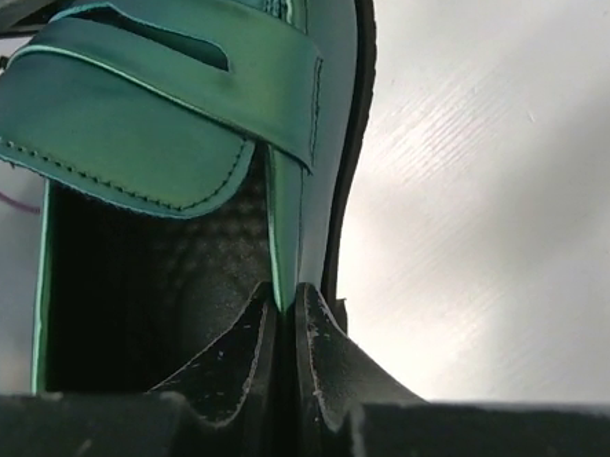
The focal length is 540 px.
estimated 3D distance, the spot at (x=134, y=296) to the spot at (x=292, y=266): 3.0 in
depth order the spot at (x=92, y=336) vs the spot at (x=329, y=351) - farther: the spot at (x=92, y=336)
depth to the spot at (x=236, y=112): 4.8 in
